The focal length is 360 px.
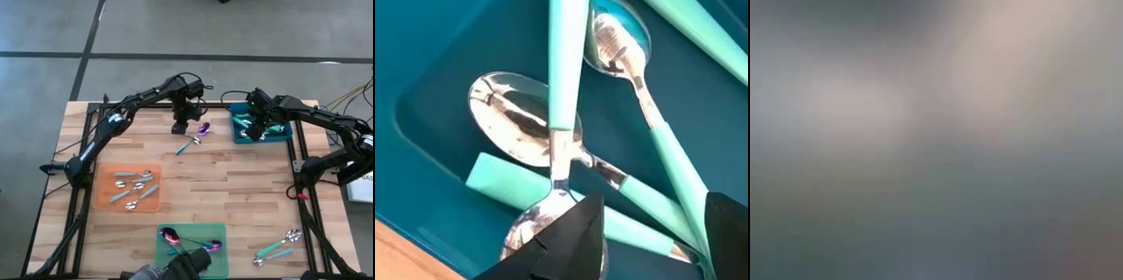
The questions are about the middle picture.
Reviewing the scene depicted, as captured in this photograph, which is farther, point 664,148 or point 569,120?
point 664,148

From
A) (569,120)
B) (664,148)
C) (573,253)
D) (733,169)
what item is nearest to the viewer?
(573,253)

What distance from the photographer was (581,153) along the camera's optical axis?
18.9cm

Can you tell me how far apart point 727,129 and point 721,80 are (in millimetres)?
29

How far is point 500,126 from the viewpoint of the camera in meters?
0.17

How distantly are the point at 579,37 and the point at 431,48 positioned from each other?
0.232 feet

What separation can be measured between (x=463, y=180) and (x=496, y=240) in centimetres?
3.9

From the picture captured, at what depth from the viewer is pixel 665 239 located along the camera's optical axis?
0.19 metres

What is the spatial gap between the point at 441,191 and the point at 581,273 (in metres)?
0.12

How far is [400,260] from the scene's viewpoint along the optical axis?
19.6 centimetres

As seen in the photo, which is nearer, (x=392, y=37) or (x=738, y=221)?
(x=738, y=221)

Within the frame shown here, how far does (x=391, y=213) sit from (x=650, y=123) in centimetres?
11.9

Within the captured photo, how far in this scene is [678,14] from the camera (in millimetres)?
180

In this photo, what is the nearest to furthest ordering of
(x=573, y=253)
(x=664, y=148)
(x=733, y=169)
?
(x=573, y=253) → (x=664, y=148) → (x=733, y=169)

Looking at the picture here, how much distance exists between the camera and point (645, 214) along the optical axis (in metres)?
0.20

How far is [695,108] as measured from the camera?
19.9 cm

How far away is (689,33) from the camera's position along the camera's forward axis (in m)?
0.18

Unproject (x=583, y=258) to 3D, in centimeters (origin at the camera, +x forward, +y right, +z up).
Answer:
(7.4, 0.5, -2.4)

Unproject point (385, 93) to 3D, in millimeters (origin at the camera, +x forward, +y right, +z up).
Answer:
(182, -78, 21)

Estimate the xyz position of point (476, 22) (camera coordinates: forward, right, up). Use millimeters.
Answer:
(188, -40, 56)

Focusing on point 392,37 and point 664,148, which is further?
point 664,148

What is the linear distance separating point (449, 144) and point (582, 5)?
0.09m

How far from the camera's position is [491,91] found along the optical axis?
168mm
